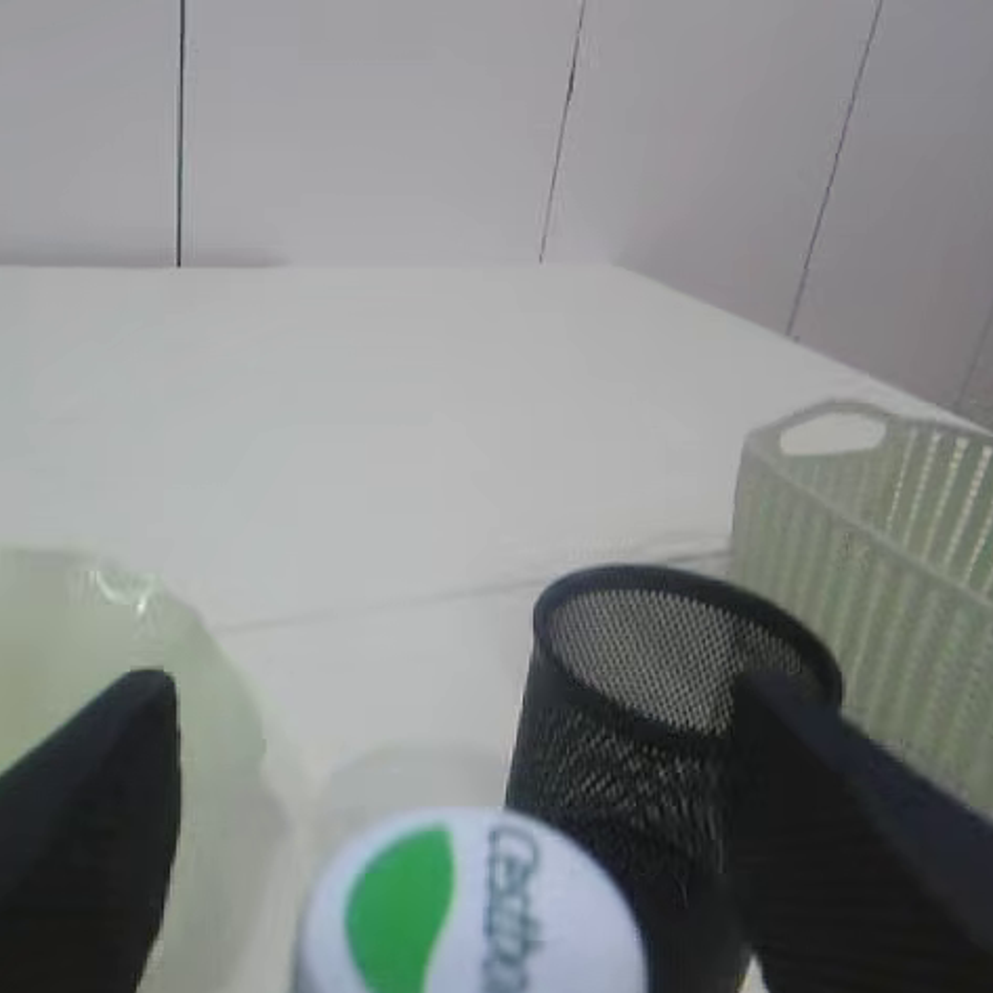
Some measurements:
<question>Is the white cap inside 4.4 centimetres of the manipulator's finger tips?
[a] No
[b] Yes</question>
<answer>b</answer>
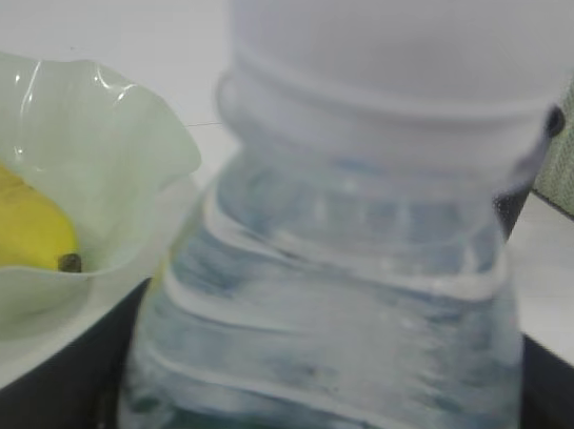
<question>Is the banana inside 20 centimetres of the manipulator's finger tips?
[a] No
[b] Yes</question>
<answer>b</answer>
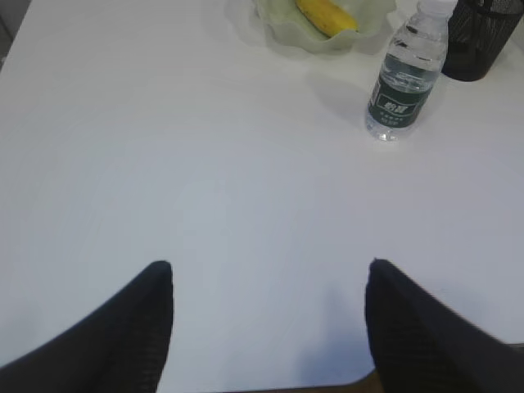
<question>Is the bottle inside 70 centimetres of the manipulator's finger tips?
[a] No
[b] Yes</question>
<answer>b</answer>
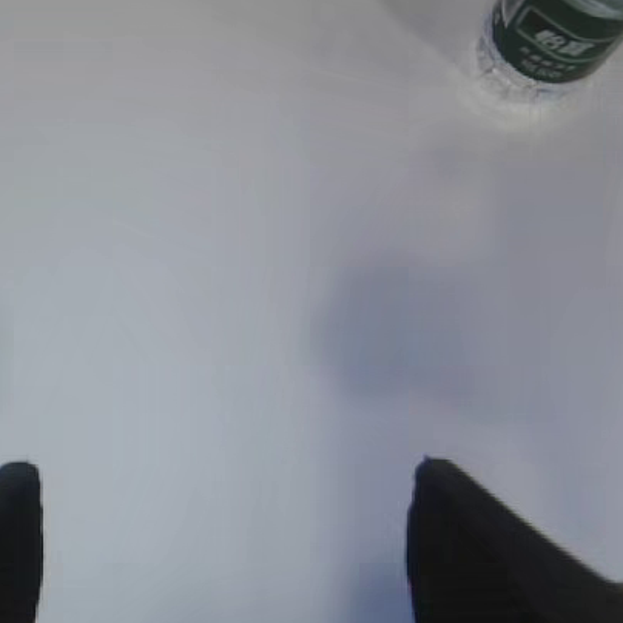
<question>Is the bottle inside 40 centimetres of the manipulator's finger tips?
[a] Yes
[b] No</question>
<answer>a</answer>
